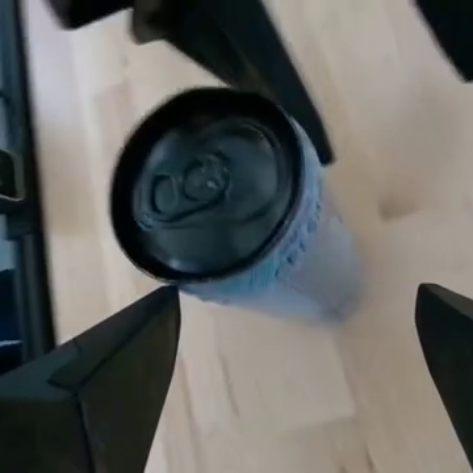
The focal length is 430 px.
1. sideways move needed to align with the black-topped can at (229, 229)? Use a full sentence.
The sideways correction needed to align the end effector with the black-topped can at (229, 229) is 0.8 inches left.
